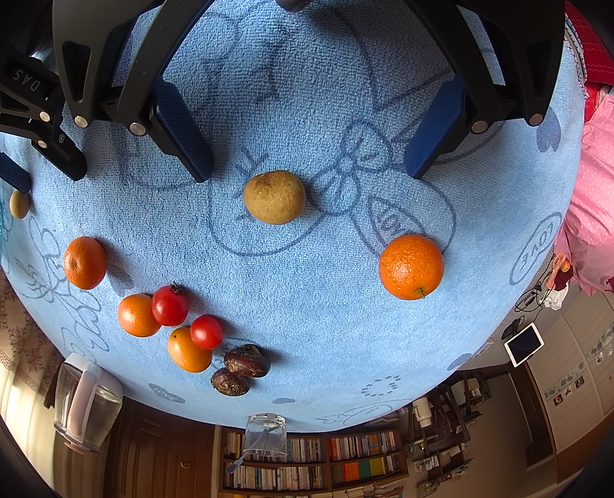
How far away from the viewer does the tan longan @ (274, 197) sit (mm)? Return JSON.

{"estimate_mm": 95}

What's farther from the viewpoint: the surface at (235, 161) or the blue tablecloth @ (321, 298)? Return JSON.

{"estimate": "blue tablecloth @ (321, 298)"}

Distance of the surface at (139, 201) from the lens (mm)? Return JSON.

{"estimate_mm": 110}

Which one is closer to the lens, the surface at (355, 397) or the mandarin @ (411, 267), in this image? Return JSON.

{"estimate": "mandarin @ (411, 267)"}

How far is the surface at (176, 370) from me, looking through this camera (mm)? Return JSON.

{"estimate_mm": 223}

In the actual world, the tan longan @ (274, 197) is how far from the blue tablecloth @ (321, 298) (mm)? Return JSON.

{"estimate_mm": 86}

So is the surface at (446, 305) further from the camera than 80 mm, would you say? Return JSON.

{"estimate": true}

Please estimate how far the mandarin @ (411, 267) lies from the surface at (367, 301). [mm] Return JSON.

{"estimate_mm": 56}

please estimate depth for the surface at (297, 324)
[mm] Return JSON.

{"estimate_mm": 172}

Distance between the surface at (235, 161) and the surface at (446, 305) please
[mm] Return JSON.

{"estimate_mm": 183}

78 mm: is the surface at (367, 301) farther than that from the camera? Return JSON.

{"estimate": true}

